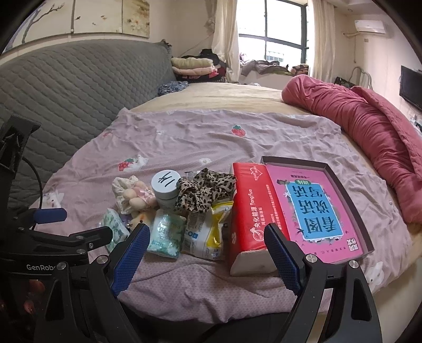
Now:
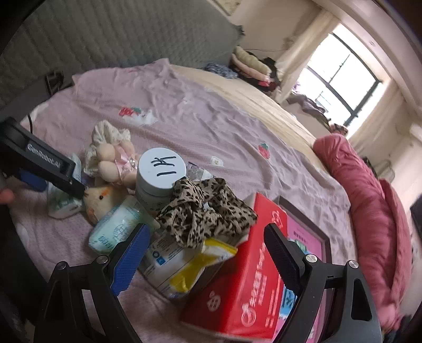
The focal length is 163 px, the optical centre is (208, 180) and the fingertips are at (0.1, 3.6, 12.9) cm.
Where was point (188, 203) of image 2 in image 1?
[188, 189]
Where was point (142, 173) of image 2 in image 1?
[157, 189]
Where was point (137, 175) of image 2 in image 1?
[155, 196]
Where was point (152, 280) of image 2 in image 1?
[197, 253]
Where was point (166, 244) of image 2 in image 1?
[193, 224]
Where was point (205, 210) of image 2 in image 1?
[201, 189]
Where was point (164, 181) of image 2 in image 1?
[171, 187]
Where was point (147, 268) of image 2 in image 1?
[190, 246]
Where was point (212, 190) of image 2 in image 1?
[203, 178]
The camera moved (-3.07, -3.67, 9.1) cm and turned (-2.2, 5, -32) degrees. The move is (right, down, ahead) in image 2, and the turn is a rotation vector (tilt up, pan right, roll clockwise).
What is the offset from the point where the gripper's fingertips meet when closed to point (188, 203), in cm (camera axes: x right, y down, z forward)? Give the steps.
Same point in image 1: (188, 189)
Lens distortion: small
Without the rotation = (188, 189) rotated by (2.2, -5, 32) degrees = (174, 167)
Disparity in y = 167 - 203 = -36 px
Pixels from centre = 167 - 180 = -13 px
Depth = (focal length * move down - pixels from centre * move ahead) / disparity = (163 * (-3.67) - (-13) * 9.1) / (-36) = (-598.21 - (-118.3)) / (-36) = -479.91 / (-36) = 13.3 cm
Right of the camera = (x - centre x) * depth / focal length = (188 - 208) * 13.3 / 163 = -1.6 cm
Down from the camera = (y - centre y) * depth / focal length = (203 - 180) * 13.3 / 163 = 1.9 cm
From the fingertips = (right, down, depth) - fingertips = (-1.6, 1.9, 13.3) - (0.1, 3.6, 12.9) = (-1.7, -1.7, 0.4) cm
If I closed now, would that point be between the fingertips? maybe
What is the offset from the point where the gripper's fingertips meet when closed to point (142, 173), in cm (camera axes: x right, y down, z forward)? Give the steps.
Same point in image 1: (157, 189)
Lens distortion: small
Without the rotation = (157, 189) rotated by (2.2, -5, 32) degrees = (146, 150)
Disparity in y = 150 - 173 = -23 px
Pixels from centre = 150 - 180 = -30 px
Depth = (focal length * move down - pixels from centre * move ahead) / disparity = (163 * (-3.67) - (-30) * 9.1) / (-23) = (-598.21 - (-273)) / (-23) = -325.21 / (-23) = 14.1 cm
Right of the camera: about -6.0 cm
Down from the camera: about -0.7 cm
From the fingertips = (right, down, depth) - fingertips = (-6.0, -0.7, 14.1) - (0.1, 3.6, 12.9) = (-6.1, -4.3, 1.2) cm
If I closed now, would that point be between the fingertips? no
